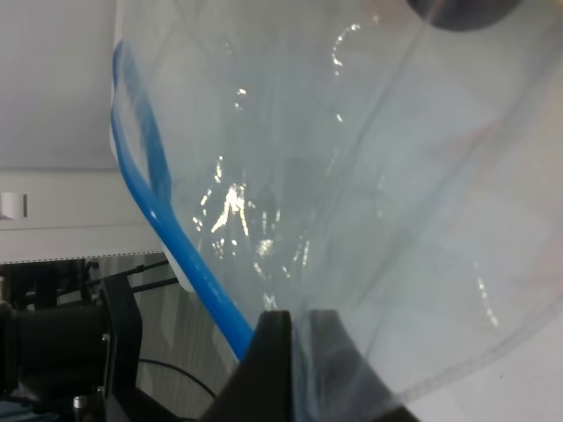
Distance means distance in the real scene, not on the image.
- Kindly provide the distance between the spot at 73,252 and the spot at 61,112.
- 32.4 in
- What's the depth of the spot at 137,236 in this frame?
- 65.8 in
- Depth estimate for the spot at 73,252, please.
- 63.0 in
